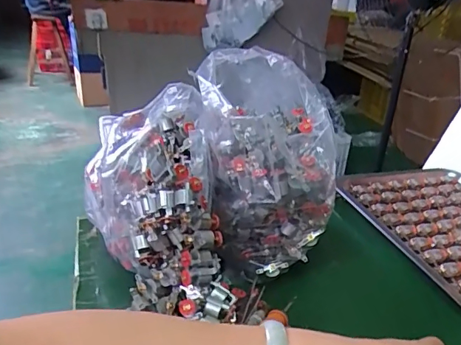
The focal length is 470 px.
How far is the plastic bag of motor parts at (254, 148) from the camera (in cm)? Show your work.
Edge pixels: (238, 48), (275, 277)
True size ≈ 26.1 cm
Apparent size = √((275 - 238)² + (277 - 48)²) = 232 px
Depth = focal length · true size / apparent size = 470 · 26.1 / 232 = 52.9 cm
